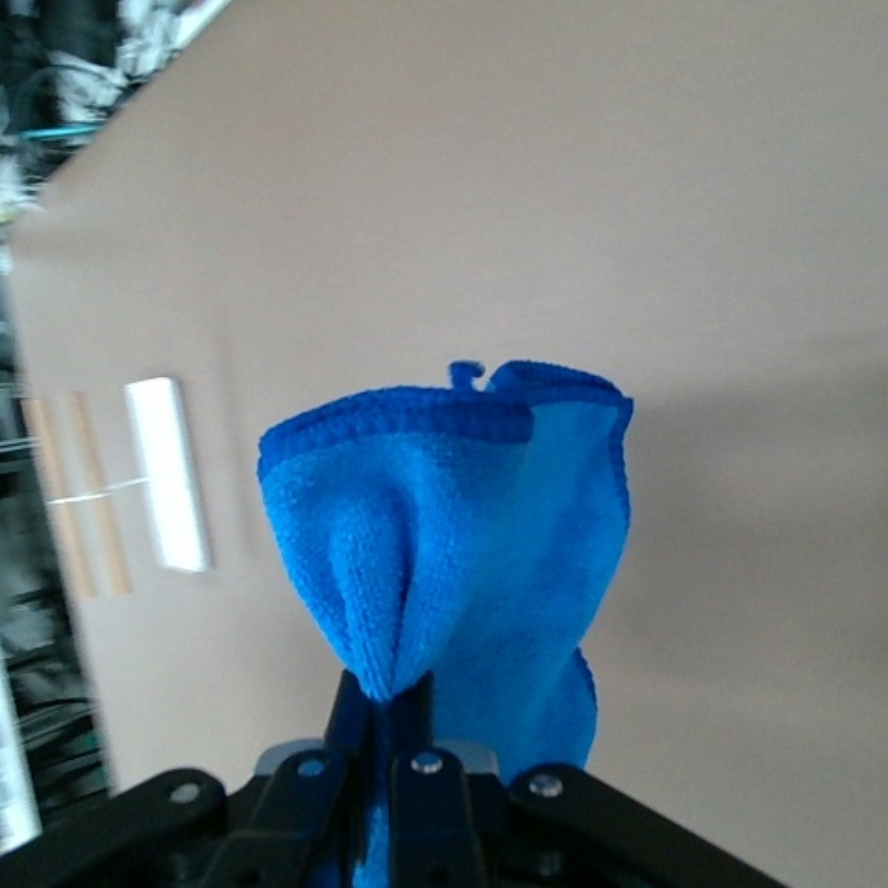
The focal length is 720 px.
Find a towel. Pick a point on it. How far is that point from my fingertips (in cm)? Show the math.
Where the fingertips would meet: at (386, 707), depth ≈ 16.4 cm
Towel: at (452, 522), depth ≈ 14.0 cm
Forward = object depth - fingertip depth = 14.0 - 16.4 = -2.4 cm
Right of the fingertips ≈ 1.4 cm
Down from the fingertips ≈ -4.5 cm
Straight-line distance = sqrt(forward^2 + right^2 + down^2) = sqrt((-2.4)^2 + 1.4^2 + (-4.5)^2) = 5.3 cm
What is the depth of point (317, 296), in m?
0.60
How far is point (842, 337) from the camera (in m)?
0.32
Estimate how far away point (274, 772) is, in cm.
11.7
